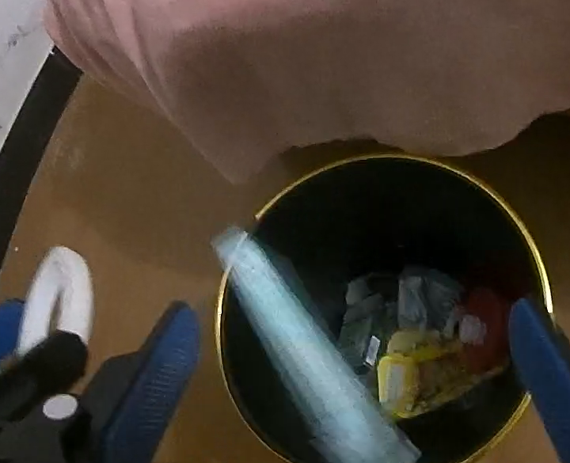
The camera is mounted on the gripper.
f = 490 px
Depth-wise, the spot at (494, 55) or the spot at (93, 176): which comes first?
the spot at (494, 55)
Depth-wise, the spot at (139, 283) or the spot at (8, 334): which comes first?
the spot at (8, 334)
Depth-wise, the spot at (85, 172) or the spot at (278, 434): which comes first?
the spot at (278, 434)
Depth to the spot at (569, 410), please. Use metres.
0.082 m
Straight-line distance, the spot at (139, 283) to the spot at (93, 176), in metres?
0.269 m
